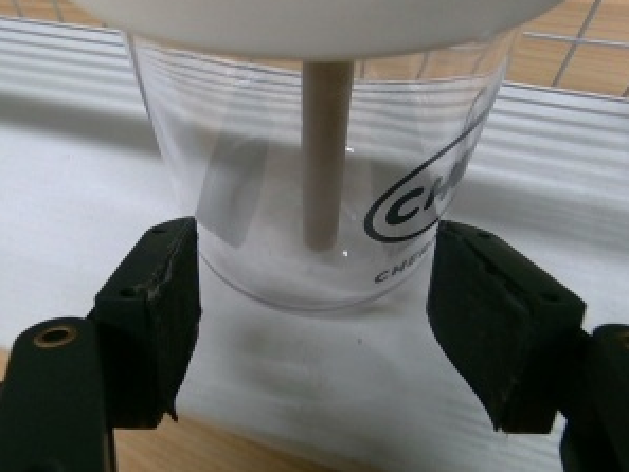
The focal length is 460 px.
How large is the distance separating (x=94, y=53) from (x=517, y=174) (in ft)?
0.606

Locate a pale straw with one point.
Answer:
(322, 144)

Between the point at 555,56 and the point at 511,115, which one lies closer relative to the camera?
the point at 511,115

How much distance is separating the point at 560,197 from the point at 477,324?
0.297 ft

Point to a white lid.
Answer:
(306, 17)

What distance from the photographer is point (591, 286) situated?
13.6cm

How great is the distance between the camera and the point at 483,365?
3.27 inches

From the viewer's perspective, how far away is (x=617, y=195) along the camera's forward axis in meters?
0.156

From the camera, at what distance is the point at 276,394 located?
0.116 meters

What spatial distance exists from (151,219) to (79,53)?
0.110m

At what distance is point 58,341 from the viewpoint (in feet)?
0.206

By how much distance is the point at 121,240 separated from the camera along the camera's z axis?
5.60 inches

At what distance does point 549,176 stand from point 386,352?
8.7cm

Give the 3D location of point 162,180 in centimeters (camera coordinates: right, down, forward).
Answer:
(-5.3, -1.9, 15.7)

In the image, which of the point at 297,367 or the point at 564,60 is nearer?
the point at 297,367

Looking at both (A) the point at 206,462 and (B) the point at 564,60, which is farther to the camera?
(B) the point at 564,60

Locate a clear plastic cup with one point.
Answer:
(274,229)

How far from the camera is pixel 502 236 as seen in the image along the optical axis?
146 mm

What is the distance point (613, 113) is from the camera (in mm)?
181

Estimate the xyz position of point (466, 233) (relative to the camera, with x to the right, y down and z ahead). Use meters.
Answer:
(0.030, 0.000, 0.095)
